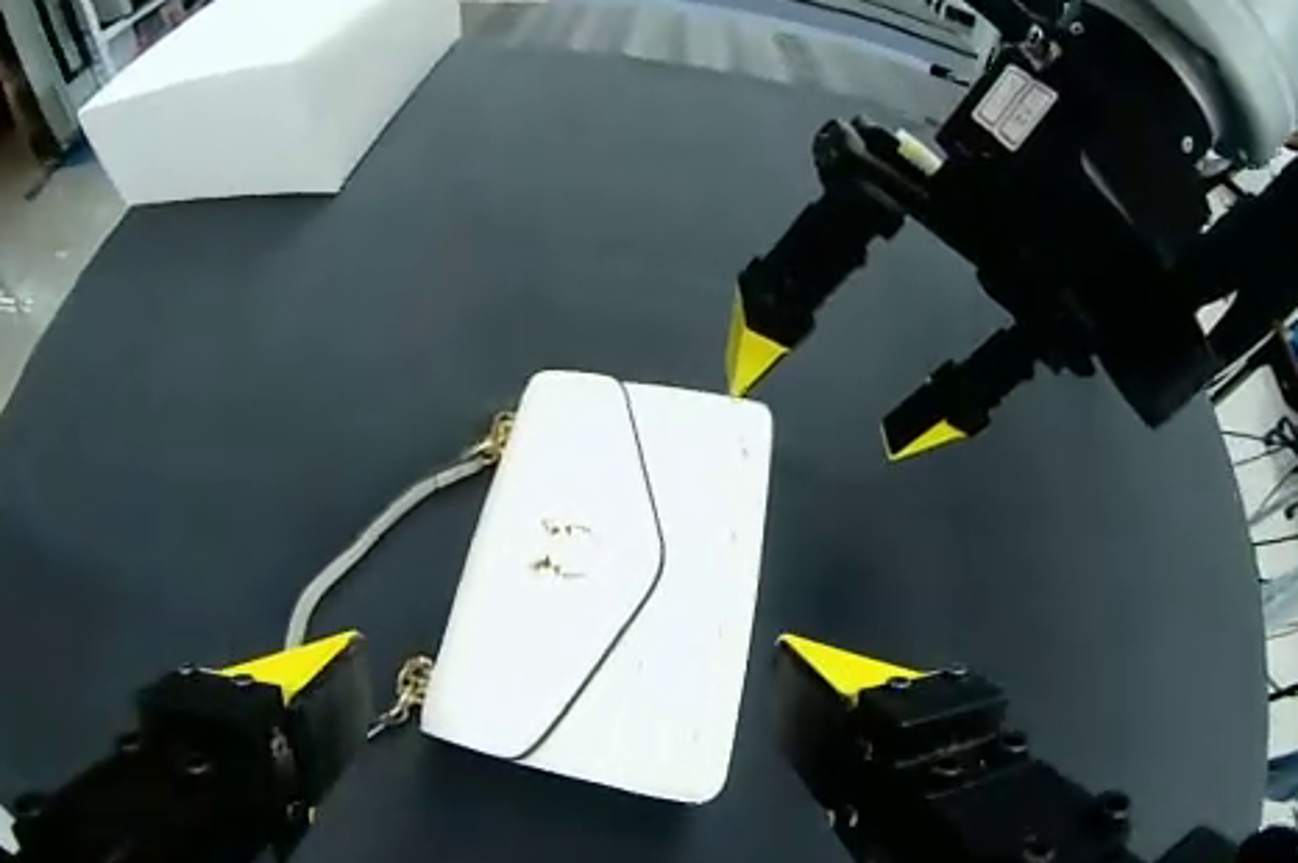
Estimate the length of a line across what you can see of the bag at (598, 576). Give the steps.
True span: about 13.2 cm
Edge pixels: (470, 548), (753, 611)
Apparent span = sqrt((753 - 470)^2 + (611 - 548)^2) = 290 px
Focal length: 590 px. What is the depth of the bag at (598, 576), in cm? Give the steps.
Distance = focal length * true span / apparent span = 590 * 13.2 / 290 = 26.9 cm
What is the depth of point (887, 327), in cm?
40.4
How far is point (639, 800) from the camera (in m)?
0.256
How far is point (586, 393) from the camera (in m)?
0.303
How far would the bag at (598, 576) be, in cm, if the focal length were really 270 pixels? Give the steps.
Distance = focal length * true span / apparent span = 270 * 13.2 / 290 = 12.3 cm
